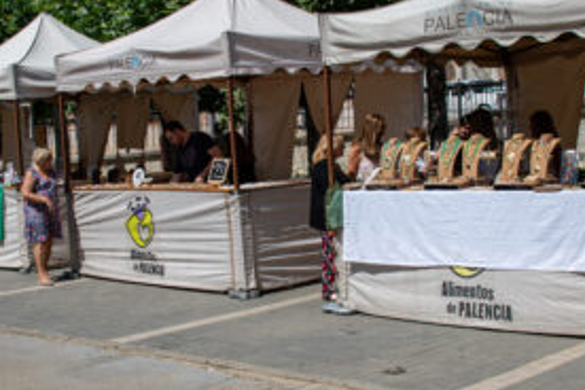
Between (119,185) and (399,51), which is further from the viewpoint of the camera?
(119,185)

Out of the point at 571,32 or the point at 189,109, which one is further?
the point at 189,109

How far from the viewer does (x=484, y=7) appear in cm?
847

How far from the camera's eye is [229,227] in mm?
11010

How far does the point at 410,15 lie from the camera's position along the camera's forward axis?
9002mm

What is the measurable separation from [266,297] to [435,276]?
263cm

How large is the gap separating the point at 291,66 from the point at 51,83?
4122 millimetres

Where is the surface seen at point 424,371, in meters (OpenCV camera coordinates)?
(0.97, 1.29, 7.33)

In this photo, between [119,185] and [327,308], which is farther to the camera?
[119,185]

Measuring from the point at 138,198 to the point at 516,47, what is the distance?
192 inches

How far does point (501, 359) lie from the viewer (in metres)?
7.63

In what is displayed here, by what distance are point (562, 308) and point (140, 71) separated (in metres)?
5.73

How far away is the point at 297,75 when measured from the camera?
1328cm

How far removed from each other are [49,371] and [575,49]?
7.13 m

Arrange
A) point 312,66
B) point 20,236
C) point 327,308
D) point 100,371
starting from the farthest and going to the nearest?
point 20,236, point 312,66, point 327,308, point 100,371

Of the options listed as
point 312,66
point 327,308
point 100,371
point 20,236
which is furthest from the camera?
point 20,236

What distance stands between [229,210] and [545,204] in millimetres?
4015

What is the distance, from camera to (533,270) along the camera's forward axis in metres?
8.25

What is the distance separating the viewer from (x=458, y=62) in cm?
1202

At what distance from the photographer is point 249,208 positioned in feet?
36.0

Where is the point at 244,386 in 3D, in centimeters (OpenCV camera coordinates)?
(-35, 139, 722)

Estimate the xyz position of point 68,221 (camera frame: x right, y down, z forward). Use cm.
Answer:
(-300, 36, 1330)

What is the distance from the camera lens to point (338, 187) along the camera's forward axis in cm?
978
